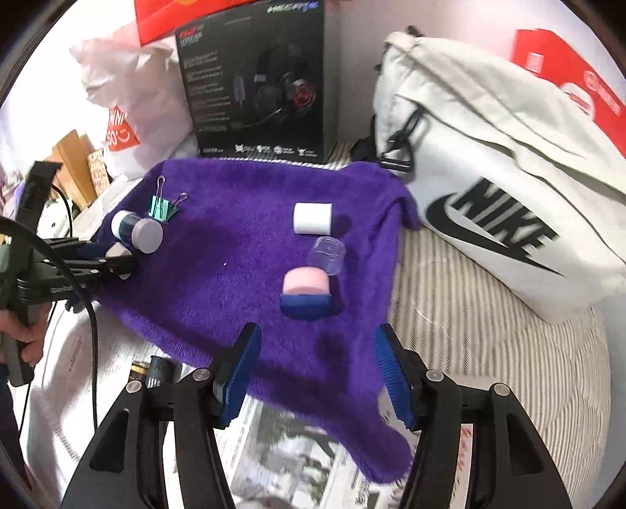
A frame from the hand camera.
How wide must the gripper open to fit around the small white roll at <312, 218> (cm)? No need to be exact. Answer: roughly 3 cm
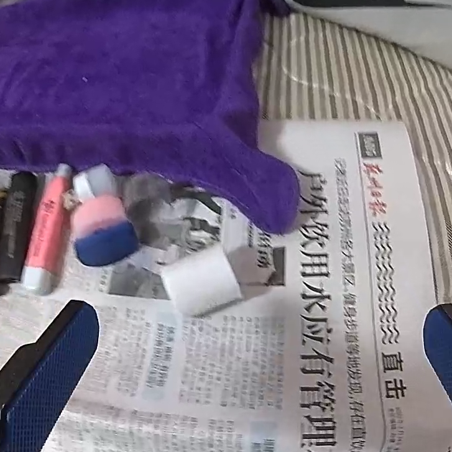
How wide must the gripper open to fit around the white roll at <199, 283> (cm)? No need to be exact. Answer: roughly 3 cm
